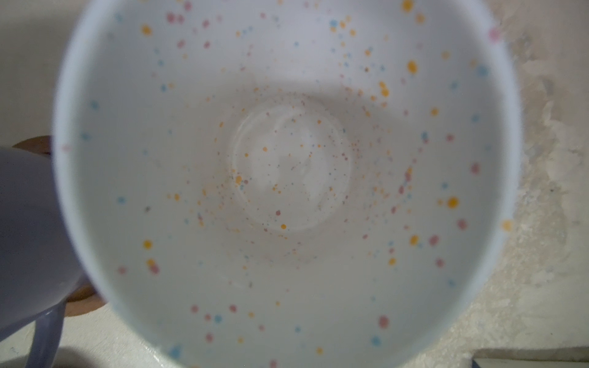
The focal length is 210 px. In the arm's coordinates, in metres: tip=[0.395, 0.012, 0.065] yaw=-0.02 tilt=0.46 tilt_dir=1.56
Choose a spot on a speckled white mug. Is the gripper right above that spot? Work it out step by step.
Speckled white mug: pixel (287, 147)
Spot straight below the gripper: (292, 259)
Error right in the image ≈ -0.003 m
Error up in the image ≈ 0.071 m
Image right, in the arm's axes = (cos(yaw), sin(yaw)) = (cos(-0.02), sin(-0.02)) = (1.000, -0.020)
Image up, in the arm's axes = (-sin(yaw), cos(yaw)) = (0.020, 1.000)
Move = error right × image right + error up × image up = -0.003 × (1.000, -0.020) + 0.071 × (0.020, 1.000) = (-0.002, 0.071) m
New position = tip + move = (0.395, 0.012) + (-0.002, 0.071) = (0.393, 0.083) m
Length of the move = √((-0.002)² + 0.071²) = 0.071 m
Lined up (within 0.02 m)? 0.071 ≥ 0.02, so no
